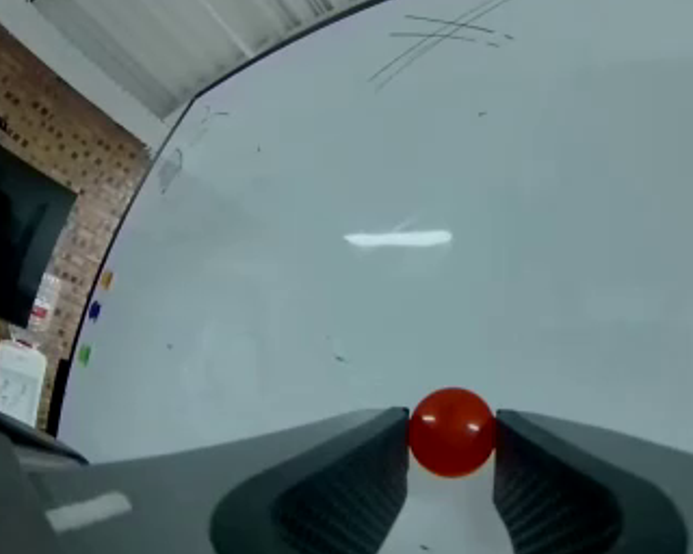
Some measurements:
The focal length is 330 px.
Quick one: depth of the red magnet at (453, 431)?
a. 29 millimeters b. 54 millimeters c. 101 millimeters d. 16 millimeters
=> c.
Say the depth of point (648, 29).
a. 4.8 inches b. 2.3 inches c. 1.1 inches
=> a.
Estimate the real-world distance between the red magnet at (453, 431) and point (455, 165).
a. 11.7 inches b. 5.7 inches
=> b.
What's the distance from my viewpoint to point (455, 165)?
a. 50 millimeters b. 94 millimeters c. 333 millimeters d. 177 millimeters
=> d.
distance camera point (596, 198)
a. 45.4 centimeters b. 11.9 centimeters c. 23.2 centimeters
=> b.
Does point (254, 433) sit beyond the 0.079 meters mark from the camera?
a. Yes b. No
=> a.
